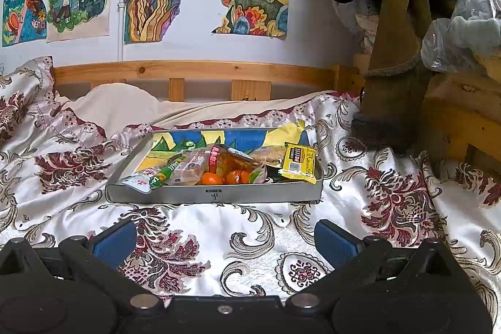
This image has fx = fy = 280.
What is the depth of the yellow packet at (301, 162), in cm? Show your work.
Physical span ≈ 4.9 cm
Edges: (283, 159), (314, 165)
Apparent span = √((314 - 283)² + (165 - 159)²) = 32 px
Distance from the camera = focal length × physical span / apparent span = 280 × 4.9 / 32 = 42.9 cm
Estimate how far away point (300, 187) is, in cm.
39.2
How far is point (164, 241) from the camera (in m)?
0.339
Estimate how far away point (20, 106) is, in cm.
52.6
